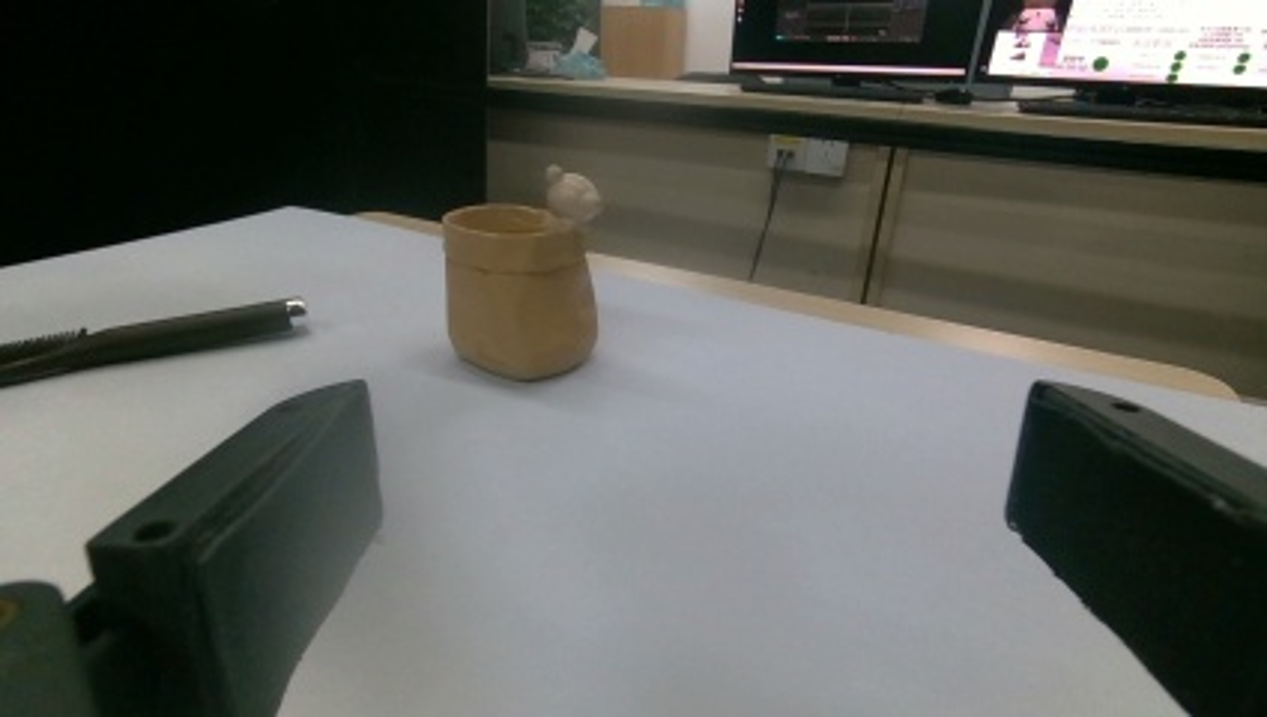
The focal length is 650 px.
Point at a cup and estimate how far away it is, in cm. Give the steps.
Location: (515, 270)
Endpoints: (446, 294), (590, 287)
Apparent size = √((590 - 446)² + (294 - 287)²) = 144 px
Actual size ≈ 7.6 cm
Depth = focal length × actual size / apparent size = 650 × 7.6 / 144 = 34.3 cm
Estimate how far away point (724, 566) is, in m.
0.228
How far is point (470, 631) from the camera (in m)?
0.198
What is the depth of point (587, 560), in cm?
22.8
